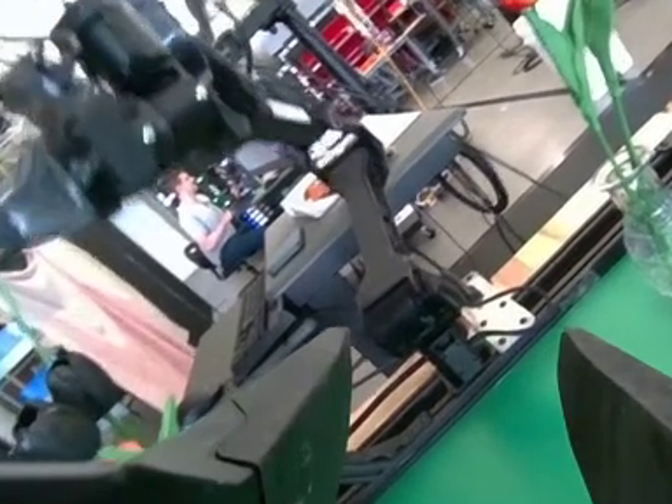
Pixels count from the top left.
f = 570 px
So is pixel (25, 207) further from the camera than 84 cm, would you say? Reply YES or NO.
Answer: NO
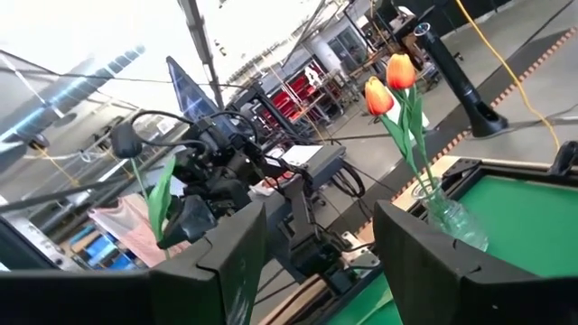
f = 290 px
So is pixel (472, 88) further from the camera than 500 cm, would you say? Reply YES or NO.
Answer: NO
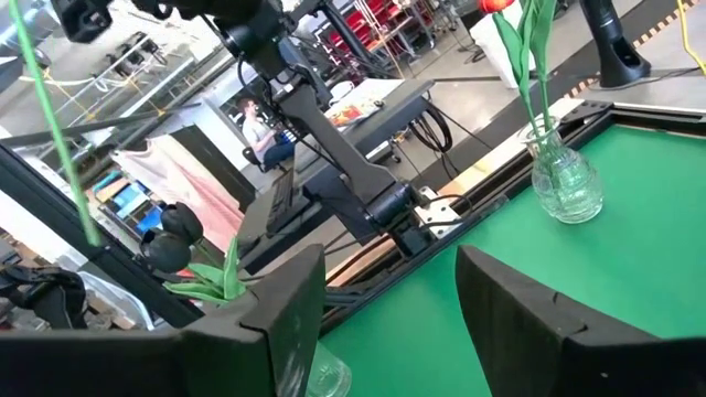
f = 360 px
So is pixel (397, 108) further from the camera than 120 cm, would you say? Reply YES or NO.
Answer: NO
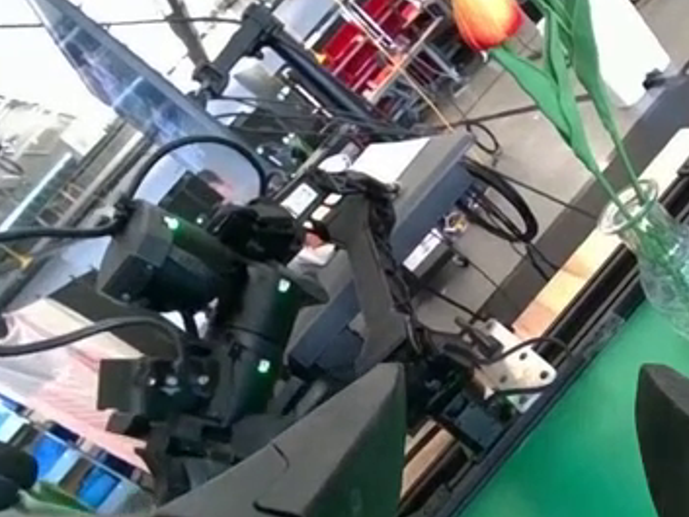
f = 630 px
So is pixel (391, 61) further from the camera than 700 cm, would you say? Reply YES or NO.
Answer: NO
